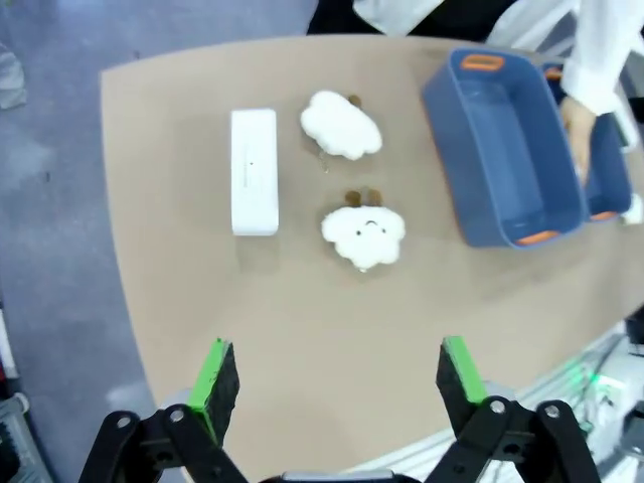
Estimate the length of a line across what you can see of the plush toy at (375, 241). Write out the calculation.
Actual span ≈ 9.1 cm
Opposite edges: (344, 207), (395, 262)
Apparent span = √((395 - 344)² + (262 - 207)²) = 75 px
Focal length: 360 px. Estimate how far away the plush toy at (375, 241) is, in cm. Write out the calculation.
Distance = focal length × actual span / apparent span = 360 × 9.1 / 75 = 43.7 cm
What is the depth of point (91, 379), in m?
1.108
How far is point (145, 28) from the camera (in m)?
1.255
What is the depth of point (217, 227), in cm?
41.4
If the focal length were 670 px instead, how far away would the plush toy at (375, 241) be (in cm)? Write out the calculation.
Distance = focal length × actual span / apparent span = 670 × 9.1 / 75 = 81.3 cm
